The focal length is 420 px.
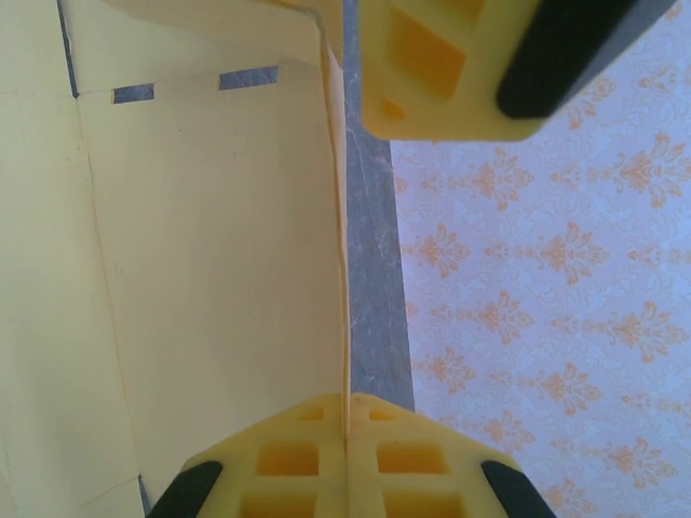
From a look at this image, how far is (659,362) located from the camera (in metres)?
0.375

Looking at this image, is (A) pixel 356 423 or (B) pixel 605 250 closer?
(A) pixel 356 423

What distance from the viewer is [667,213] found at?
1.117ft

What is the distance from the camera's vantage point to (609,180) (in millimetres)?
355

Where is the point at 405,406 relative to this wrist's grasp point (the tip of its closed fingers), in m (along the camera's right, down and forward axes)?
(0.062, 0.133, 0.377)

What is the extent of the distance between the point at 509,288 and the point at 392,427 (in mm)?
384

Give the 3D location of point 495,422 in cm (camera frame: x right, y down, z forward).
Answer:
(16.6, 19.1, 48.0)

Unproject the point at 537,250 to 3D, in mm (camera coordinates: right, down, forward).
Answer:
(179, -4, 403)

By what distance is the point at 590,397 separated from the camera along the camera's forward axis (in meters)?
0.418

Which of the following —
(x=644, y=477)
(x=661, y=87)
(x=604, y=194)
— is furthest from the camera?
(x=644, y=477)

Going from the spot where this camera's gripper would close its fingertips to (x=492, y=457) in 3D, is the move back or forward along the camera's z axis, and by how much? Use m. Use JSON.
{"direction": "back", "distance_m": 0.027}

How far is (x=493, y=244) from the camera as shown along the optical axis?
42.2 cm

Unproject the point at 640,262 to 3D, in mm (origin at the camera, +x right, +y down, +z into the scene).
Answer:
(251, 6, 360)

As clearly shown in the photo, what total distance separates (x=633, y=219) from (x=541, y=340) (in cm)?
14.5

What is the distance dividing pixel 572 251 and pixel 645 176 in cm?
8.5

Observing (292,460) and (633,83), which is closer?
(292,460)

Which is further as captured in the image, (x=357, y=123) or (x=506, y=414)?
(x=506, y=414)

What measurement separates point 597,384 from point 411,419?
416 mm

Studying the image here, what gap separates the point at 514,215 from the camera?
15.92 inches

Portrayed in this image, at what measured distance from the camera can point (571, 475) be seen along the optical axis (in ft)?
1.483

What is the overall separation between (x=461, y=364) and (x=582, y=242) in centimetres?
18.7

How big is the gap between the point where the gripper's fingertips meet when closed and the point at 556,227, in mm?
357

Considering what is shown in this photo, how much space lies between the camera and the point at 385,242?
0.414 m

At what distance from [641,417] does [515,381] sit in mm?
115

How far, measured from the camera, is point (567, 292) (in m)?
0.400

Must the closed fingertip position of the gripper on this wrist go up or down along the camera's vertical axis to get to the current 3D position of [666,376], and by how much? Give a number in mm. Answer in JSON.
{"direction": "down", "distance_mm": 73}

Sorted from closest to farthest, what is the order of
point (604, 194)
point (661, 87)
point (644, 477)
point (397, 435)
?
point (397, 435), point (661, 87), point (604, 194), point (644, 477)
